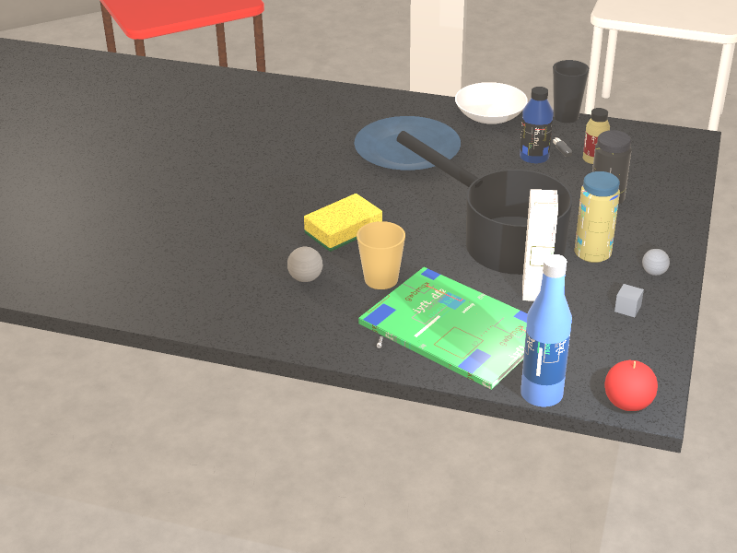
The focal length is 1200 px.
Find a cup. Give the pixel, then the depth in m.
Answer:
[568, 89], 2.271 m

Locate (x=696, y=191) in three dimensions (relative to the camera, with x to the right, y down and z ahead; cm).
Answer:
(58.0, -15.1, 212.1)

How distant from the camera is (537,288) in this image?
185.6 cm

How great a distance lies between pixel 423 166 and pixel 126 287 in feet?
1.940

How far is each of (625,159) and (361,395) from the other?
112.1 cm

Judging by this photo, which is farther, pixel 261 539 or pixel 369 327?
pixel 261 539

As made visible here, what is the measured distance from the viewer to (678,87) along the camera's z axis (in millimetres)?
4190

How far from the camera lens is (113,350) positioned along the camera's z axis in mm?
3077

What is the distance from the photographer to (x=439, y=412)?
113.33 inches

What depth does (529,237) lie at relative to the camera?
5.909 ft

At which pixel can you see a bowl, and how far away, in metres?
(491, 102), 2.378 metres

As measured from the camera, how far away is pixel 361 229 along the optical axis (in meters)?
1.885

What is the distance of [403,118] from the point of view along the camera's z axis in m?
2.311

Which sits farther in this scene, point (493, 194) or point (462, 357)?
point (493, 194)

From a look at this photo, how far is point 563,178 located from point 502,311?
16.80 inches

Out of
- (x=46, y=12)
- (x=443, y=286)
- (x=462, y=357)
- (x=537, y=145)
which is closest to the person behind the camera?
(x=462, y=357)

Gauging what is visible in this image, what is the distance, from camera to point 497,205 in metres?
2.040

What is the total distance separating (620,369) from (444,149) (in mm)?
714

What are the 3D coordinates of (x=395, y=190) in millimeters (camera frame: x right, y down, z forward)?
(48, -154, 2135)
